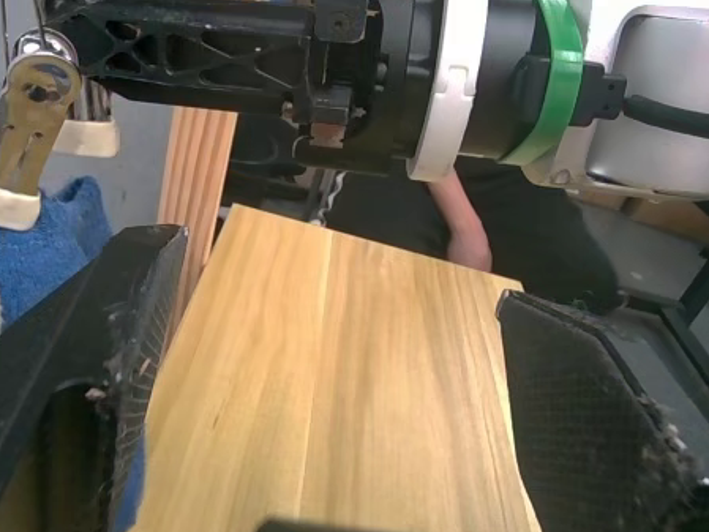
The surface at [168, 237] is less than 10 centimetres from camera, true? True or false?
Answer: True.
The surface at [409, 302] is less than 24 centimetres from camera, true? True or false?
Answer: False.
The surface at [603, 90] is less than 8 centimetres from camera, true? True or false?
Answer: False.
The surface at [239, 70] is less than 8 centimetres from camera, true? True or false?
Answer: False.
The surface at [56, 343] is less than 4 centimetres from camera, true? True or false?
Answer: False.
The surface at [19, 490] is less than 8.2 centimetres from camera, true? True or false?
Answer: True.
